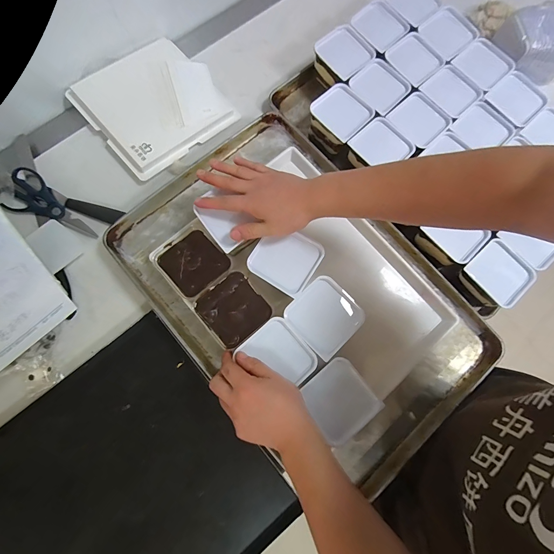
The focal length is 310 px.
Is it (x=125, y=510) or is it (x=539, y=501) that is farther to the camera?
(x=125, y=510)

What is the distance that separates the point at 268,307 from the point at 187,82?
485mm

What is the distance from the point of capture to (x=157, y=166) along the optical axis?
1.879 feet

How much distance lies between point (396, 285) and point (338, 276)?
0.363ft

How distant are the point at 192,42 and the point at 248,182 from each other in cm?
46.6

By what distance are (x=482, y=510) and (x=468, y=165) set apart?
32.1 cm

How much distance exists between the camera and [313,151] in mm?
574

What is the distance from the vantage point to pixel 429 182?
0.330m

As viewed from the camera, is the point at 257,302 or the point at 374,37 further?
the point at 374,37

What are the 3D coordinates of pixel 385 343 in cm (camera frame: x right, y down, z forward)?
(18.4, 11.3, 52.0)

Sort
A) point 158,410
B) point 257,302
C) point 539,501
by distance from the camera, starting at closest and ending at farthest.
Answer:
point 539,501
point 257,302
point 158,410

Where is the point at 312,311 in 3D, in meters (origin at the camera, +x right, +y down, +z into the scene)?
(0.052, 0.050, 0.447)

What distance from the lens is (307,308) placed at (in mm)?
447

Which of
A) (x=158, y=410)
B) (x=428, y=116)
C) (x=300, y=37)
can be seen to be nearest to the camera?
(x=158, y=410)

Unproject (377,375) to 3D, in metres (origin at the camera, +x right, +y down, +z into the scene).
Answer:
(0.164, 0.161, 0.500)

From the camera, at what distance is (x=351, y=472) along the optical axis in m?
0.483

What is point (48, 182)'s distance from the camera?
1.844 ft

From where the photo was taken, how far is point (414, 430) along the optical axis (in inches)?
19.39

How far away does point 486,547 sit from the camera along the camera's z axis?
0.253 metres

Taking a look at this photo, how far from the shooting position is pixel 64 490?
0.471 m

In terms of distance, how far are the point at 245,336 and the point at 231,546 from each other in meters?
0.311

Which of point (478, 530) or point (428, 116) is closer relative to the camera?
point (478, 530)

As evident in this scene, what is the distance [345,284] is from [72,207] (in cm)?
50.9
